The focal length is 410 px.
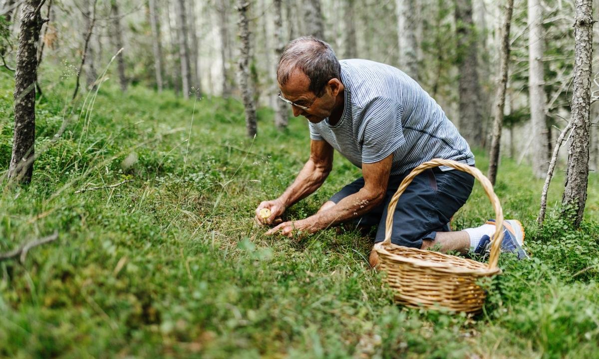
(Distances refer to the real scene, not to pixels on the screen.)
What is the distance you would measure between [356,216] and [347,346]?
4.70ft

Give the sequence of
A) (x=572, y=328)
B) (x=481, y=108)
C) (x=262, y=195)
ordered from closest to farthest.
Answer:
(x=572, y=328) < (x=262, y=195) < (x=481, y=108)

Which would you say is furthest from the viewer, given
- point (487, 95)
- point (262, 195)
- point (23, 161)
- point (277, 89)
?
point (487, 95)

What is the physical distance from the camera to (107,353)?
154cm

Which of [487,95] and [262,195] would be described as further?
[487,95]

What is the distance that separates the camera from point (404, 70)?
764cm

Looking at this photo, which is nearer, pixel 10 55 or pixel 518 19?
pixel 10 55

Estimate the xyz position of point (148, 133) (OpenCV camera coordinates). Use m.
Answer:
(-1.85, -0.56, 5.01)

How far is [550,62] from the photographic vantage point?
988 cm

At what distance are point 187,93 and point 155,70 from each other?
705cm

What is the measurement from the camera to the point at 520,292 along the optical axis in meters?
2.39

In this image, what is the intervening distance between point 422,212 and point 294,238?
101cm

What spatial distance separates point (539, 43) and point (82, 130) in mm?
7974

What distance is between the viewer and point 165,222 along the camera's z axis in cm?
295

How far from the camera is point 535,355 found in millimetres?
1991

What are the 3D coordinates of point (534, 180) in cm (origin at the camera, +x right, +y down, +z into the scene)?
(417, 1, 723)

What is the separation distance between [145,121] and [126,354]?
485 centimetres

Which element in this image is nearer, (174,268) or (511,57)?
(174,268)

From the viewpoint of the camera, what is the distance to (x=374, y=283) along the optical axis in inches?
107

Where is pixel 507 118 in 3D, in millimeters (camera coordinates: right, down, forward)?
(5415, -1593, 10633)

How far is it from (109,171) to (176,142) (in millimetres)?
1425

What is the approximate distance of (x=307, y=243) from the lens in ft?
10.3

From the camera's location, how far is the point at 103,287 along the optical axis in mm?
1786
